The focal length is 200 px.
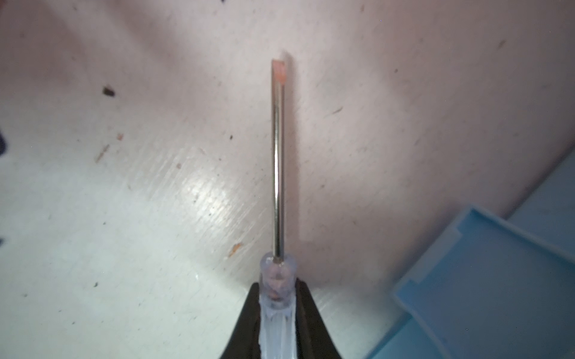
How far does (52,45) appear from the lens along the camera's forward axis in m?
0.074

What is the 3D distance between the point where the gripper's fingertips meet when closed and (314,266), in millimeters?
22

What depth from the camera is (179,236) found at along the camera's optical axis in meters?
0.093

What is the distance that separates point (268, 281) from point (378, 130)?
0.074m

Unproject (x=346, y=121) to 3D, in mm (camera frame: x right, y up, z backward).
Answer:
(27, 21, -78)

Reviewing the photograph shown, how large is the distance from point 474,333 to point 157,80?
13.6 cm

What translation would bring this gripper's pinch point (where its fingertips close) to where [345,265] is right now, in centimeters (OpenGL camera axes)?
(3.4, 1.2, 0.0)

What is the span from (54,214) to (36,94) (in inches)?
1.92

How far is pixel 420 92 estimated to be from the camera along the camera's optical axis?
0.074 meters

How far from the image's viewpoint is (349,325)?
0.339ft

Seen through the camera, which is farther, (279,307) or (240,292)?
(240,292)

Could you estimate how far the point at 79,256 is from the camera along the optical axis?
0.098 metres

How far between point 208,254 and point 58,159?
7.4 cm

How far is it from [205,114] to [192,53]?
2.0 cm

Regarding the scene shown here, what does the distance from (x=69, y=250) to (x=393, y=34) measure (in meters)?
0.164

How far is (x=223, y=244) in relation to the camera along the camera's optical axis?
0.094m

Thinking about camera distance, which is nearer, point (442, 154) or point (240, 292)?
point (442, 154)

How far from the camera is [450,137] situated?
78mm

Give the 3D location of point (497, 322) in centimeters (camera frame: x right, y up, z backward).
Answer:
(6.8, -4.1, -6.2)

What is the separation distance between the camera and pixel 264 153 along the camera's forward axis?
8.2 centimetres

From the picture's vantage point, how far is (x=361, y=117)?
7.7 centimetres

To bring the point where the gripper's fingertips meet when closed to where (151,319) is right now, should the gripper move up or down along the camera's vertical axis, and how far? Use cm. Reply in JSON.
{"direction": "down", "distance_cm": 1.9}

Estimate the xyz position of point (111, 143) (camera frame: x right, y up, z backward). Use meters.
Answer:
(-0.067, 0.014, -0.083)

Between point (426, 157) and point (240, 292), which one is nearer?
point (426, 157)

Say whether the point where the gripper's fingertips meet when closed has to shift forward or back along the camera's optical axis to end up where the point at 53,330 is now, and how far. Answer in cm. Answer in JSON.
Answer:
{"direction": "forward", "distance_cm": 1.8}
